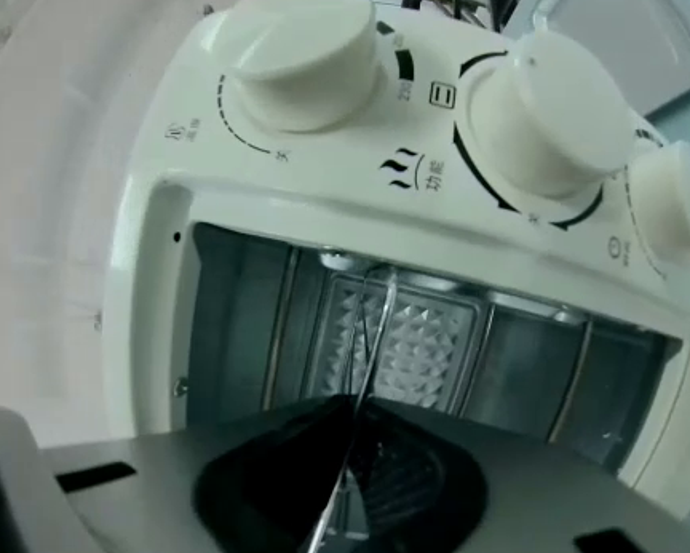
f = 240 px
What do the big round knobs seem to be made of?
Plastic
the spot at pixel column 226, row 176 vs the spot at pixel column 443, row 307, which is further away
spot at pixel column 443, row 307
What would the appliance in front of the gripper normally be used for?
Baking or toasting food
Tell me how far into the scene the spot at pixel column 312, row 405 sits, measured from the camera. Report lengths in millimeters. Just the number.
93
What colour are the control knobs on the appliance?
White or cream
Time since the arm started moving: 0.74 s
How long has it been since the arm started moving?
It has been 0.74 s since the arm started moving.
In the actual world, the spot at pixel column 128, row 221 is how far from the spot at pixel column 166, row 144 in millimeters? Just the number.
25
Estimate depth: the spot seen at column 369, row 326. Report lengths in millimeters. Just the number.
292
